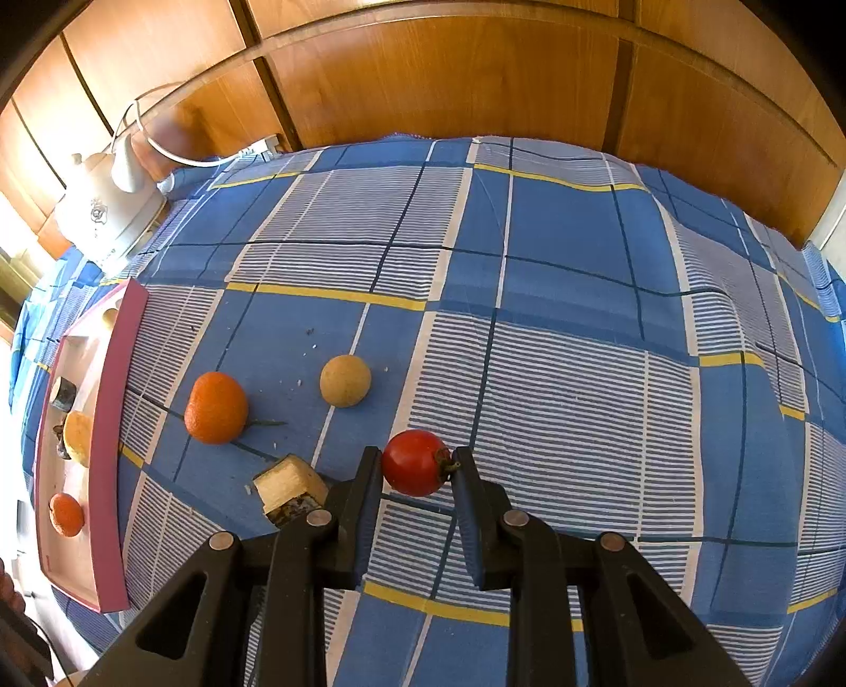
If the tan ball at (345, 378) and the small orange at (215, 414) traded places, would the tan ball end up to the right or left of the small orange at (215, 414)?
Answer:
Left.
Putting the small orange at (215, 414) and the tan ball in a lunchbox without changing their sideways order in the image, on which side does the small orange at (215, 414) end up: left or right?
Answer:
Left.
